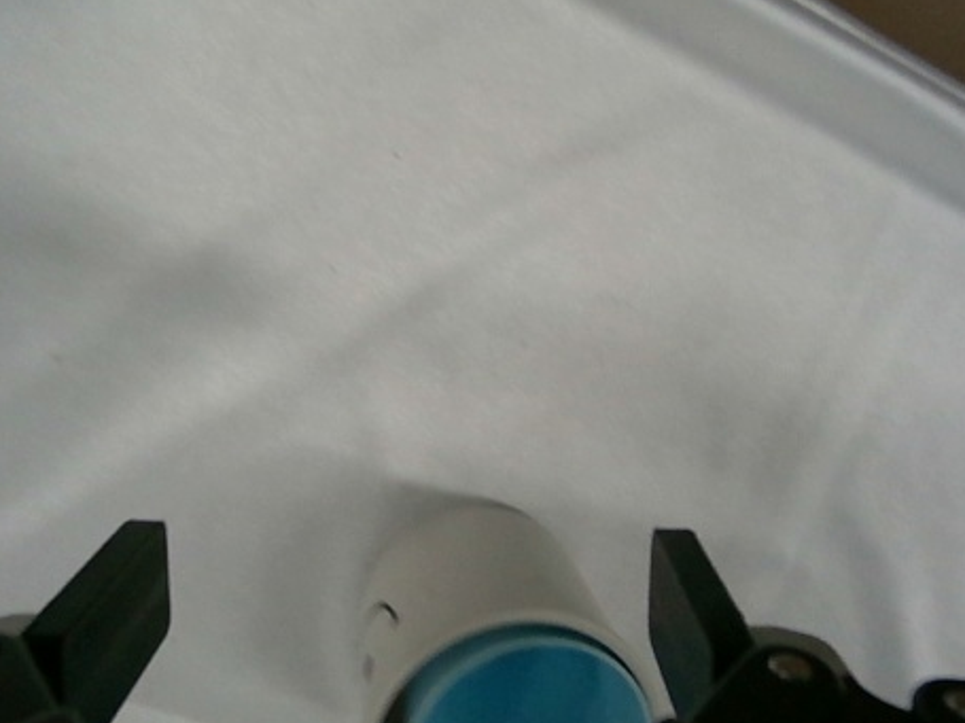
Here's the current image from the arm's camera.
Vertical offset of the cloth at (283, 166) w.r.t. gripper axis, tool frame. No need to be exact.
Answer:
You need 82 millimeters up.
can u tell if the cloth is left or right of gripper
Answer:
Easy: left.
